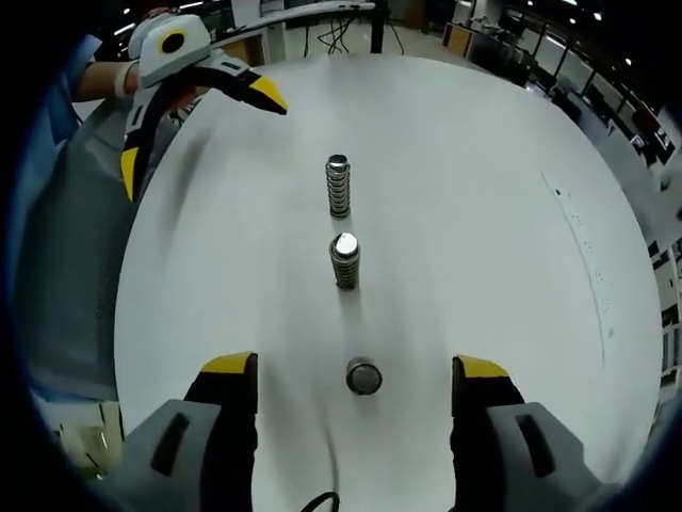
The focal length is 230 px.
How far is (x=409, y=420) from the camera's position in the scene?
119 millimetres

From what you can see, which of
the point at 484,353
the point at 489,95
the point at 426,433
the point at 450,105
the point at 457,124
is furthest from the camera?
the point at 489,95

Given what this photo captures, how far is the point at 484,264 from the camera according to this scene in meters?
0.164

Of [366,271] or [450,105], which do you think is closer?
[366,271]

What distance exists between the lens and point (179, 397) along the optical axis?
4.55 inches

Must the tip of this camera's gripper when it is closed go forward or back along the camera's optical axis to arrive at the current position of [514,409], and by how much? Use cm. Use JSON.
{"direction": "back", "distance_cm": 7.4}

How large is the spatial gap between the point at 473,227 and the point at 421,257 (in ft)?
0.205

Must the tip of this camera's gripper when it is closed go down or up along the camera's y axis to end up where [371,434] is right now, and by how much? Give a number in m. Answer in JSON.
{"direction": "down", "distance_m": 0.052}

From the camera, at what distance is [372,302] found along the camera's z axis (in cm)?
15.2

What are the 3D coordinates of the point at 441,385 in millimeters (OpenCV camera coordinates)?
(62, 85, 128)

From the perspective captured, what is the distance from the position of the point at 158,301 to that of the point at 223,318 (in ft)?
0.260

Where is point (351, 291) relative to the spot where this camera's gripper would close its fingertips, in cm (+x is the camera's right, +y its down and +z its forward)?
(-0.4, -4.0, 2.9)

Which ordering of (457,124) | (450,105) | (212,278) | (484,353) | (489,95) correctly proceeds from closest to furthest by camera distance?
1. (484,353)
2. (212,278)
3. (457,124)
4. (450,105)
5. (489,95)

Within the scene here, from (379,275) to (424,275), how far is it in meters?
0.034

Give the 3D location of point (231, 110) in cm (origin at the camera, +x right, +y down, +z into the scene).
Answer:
(-18.7, -23.7, 26.2)

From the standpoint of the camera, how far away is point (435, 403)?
0.404 feet

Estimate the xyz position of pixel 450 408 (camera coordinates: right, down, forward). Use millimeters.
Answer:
(69, 102, 121)

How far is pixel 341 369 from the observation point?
5.27 inches

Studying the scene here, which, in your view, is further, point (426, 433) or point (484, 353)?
point (484, 353)

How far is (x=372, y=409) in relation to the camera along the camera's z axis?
0.123 meters

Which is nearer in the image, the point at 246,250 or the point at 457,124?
the point at 246,250

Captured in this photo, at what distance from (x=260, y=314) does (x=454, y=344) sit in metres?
0.138

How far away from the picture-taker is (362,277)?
159 millimetres

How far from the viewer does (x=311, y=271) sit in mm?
160

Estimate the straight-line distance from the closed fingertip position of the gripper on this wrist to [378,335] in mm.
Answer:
26

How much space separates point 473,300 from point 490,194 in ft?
0.390

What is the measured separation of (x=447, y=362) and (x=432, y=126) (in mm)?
263
